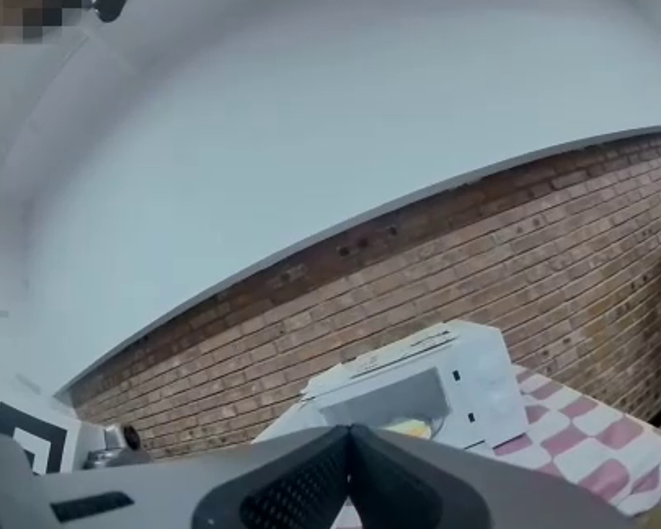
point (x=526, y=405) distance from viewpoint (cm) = 43.6
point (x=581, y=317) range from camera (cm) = 65.6
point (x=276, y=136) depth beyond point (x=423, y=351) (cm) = 43.5
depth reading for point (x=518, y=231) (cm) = 77.4
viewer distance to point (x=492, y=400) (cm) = 37.6
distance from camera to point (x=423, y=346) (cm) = 46.7
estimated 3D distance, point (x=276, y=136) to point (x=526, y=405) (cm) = 115.8
